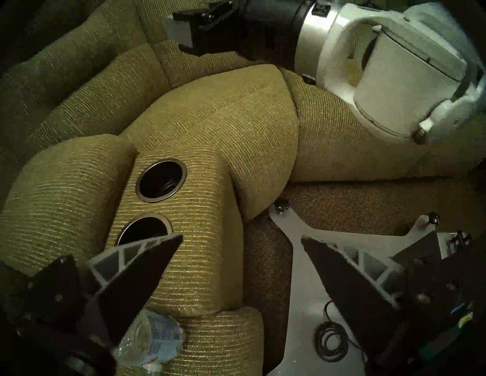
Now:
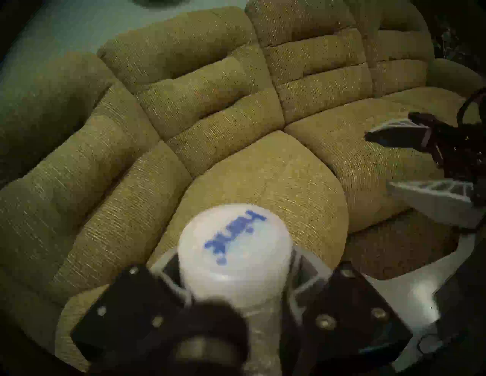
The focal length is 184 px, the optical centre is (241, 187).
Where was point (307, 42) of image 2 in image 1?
out of view
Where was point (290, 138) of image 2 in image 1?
[276, 71]
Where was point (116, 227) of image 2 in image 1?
[85, 108]
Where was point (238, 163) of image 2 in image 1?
[215, 81]
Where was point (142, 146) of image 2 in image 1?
[125, 45]
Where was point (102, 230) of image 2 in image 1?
[74, 108]
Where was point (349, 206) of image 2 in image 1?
[301, 148]
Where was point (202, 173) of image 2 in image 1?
[181, 84]
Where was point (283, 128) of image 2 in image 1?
[276, 62]
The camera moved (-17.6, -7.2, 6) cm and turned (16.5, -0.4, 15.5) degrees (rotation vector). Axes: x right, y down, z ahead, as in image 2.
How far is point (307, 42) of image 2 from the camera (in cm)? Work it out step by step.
In image 1: out of view, so can't triangulate
Estimated depth ≈ 85.6 cm
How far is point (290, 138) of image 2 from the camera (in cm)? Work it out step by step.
In image 1: (276, 71)
Lens distortion: too large to triangulate
Estimated depth ≈ 84.0 cm
